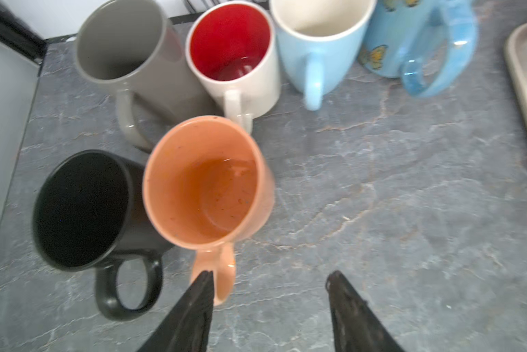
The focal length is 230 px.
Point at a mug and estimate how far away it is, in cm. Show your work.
Position in the image: (92, 225)
Edge pixels: (51, 173), (162, 277)
Size in pixels = sqrt((162 - 51)^2 + (277 - 173)^2) = 152 px
Actual size ≈ 12.7 cm
Distance from the camera = focal length * actual size / size in pixels = 230 * 12.7 / 152 = 19.2 cm
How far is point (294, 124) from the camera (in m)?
0.268
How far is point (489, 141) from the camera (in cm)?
23.5
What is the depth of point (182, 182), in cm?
21.3
